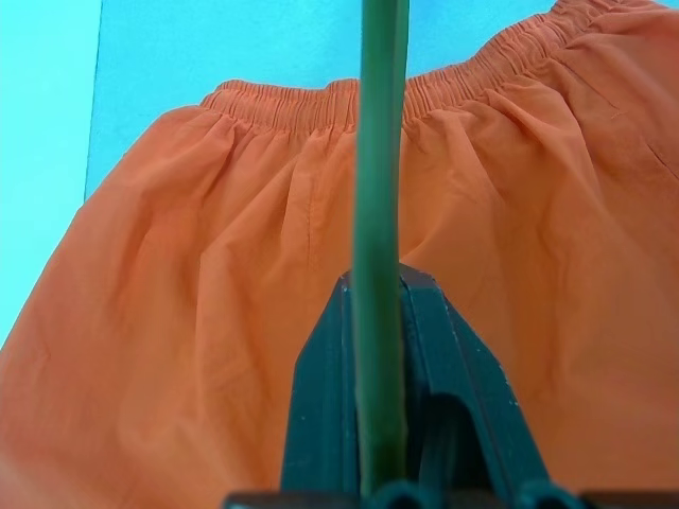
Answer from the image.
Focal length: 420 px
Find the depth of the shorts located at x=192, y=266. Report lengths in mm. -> roughly 209 millimeters
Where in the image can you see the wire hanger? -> not in this picture
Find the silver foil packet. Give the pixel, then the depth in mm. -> no silver foil packet in this image
